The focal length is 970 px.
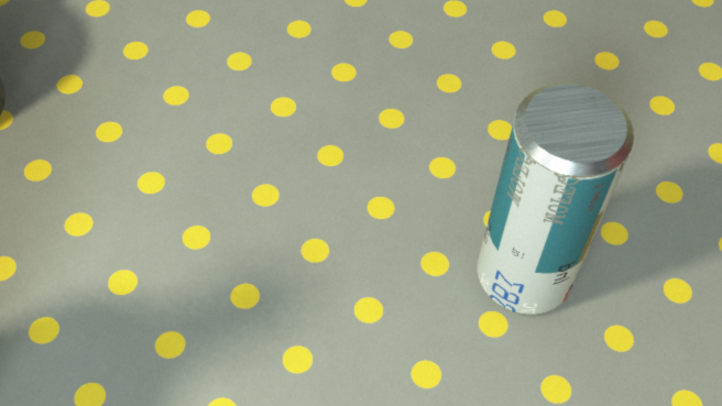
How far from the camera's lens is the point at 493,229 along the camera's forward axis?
19.20 inches

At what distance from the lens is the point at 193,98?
23.78 inches

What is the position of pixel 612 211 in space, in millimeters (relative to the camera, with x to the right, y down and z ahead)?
(146, 5, 566)

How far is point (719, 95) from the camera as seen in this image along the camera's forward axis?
0.620 meters

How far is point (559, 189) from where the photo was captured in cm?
42.7

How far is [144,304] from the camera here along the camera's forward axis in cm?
52.1

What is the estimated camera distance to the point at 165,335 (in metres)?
0.511

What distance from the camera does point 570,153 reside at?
1.374 ft

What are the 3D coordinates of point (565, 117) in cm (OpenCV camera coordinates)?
(9.0, -3.8, 43.0)

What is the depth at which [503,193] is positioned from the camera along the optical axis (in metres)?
0.461
